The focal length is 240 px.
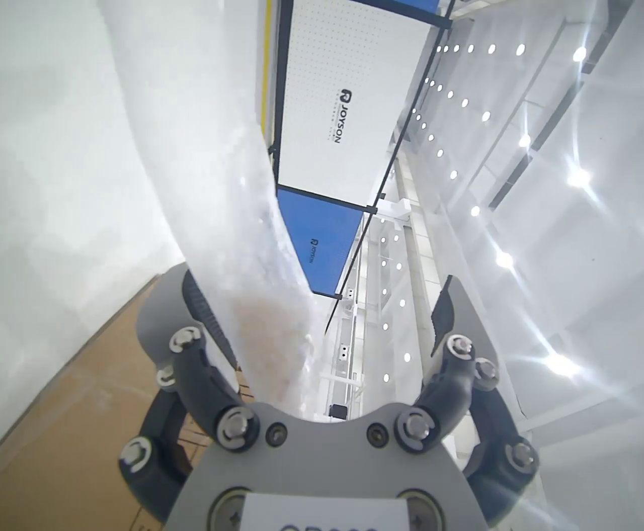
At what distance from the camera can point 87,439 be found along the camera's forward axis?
0.137 meters

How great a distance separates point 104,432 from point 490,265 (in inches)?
258.46

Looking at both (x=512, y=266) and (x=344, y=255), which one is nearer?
(x=344, y=255)

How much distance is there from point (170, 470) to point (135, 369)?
153 millimetres

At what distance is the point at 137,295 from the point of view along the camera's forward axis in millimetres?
231

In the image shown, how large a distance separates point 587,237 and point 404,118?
4118mm

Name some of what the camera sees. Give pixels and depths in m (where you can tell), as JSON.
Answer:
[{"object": "tape", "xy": [226, 201]}, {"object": "box", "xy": [75, 402], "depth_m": 0.151}]

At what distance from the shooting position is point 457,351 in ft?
0.269

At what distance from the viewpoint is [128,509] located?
0.387 feet

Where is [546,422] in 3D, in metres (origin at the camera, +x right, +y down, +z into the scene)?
(3.433, 2.458, 3.445)

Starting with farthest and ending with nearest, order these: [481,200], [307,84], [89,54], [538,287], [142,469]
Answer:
[481,200] > [538,287] > [307,84] > [89,54] > [142,469]

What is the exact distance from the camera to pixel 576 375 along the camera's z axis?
3.491 metres

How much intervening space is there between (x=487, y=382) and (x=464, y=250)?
7070 millimetres

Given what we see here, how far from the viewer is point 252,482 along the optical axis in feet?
0.168

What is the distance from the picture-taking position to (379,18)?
1.530 m

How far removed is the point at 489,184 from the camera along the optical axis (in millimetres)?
5763

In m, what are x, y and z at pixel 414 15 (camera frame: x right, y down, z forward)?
(0.568, -1.639, 1.447)

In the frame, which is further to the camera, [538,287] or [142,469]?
[538,287]
